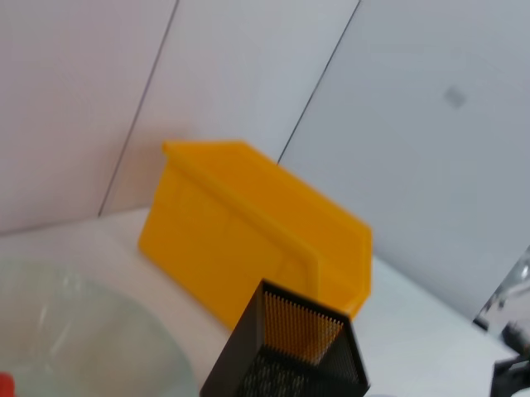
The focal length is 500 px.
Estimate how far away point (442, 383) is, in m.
0.56
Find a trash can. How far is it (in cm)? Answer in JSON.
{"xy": [249, 240], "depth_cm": 43.3}
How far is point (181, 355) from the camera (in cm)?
32.4
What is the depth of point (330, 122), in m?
0.83
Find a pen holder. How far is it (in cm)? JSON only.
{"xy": [291, 356], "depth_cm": 29.0}
